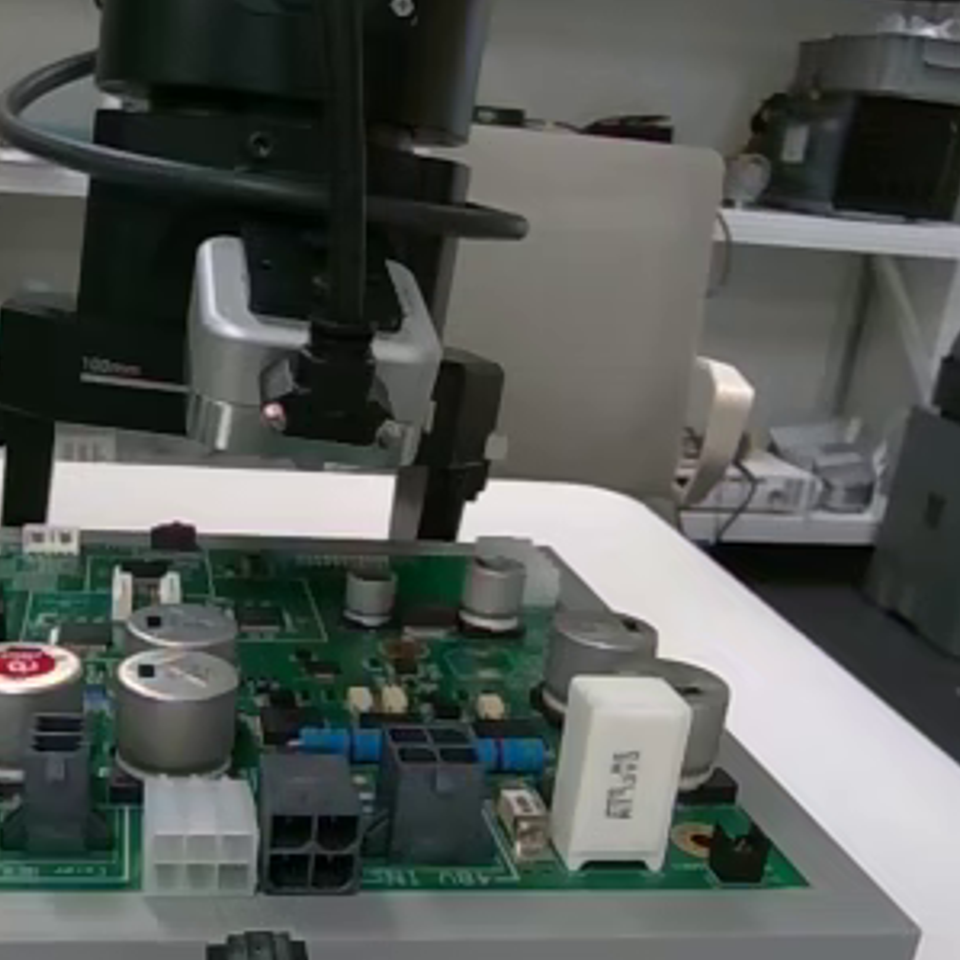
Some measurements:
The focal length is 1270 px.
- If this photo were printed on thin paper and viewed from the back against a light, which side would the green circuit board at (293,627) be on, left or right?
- Right.
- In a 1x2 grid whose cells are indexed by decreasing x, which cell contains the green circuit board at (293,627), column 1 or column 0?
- Column 1.
